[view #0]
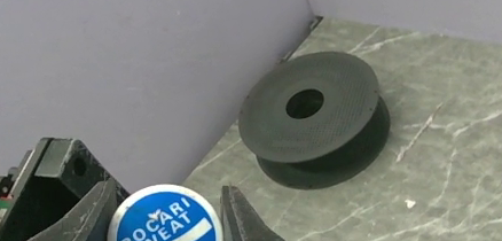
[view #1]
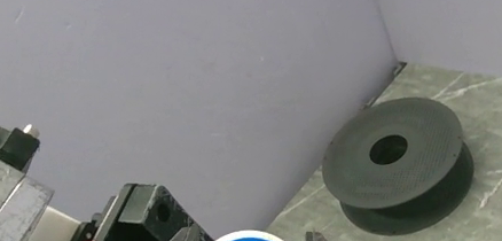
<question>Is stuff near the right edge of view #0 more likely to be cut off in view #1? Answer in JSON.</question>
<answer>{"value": "yes"}</answer>
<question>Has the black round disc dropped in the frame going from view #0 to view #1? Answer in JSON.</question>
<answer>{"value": "yes"}</answer>
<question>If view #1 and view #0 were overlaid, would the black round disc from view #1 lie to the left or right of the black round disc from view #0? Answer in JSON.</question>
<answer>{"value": "right"}</answer>
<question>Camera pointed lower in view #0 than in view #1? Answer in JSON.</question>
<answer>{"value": "yes"}</answer>
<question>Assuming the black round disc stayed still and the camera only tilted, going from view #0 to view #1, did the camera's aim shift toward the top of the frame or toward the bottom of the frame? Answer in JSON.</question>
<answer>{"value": "toward the top of the frame"}</answer>
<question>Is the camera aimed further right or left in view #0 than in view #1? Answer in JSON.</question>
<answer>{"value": "right"}</answer>
